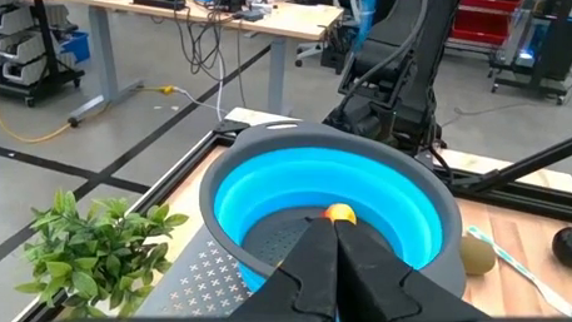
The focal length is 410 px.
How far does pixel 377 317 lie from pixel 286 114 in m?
2.839

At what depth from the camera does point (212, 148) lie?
804 mm

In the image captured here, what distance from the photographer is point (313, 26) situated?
2.031 m

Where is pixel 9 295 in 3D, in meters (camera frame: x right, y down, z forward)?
(-1.012, 0.491, 1.487)

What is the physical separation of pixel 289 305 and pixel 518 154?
2.993m

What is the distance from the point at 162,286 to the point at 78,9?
3.787 m

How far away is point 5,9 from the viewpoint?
2507 mm

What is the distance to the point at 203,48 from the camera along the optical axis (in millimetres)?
3133

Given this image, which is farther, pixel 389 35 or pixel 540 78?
pixel 540 78

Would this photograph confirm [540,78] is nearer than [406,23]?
No

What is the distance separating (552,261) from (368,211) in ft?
1.335

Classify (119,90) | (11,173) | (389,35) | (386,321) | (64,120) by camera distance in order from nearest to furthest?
(386,321) < (389,35) < (11,173) < (64,120) < (119,90)

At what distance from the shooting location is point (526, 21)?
3.594 metres

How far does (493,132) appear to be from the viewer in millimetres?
2898

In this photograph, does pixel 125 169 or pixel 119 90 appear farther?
pixel 119 90

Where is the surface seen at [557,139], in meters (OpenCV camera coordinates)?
(1.979, -0.155, 2.875)

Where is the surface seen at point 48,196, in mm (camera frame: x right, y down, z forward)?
(-1152, 171, 1983)

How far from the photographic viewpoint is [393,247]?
1.165ft

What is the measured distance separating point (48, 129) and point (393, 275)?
2862mm

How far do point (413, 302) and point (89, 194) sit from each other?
86.31 inches

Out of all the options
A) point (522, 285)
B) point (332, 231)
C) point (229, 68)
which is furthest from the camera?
point (229, 68)

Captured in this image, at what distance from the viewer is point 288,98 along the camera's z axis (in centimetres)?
312.1

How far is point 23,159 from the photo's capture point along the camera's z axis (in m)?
2.224
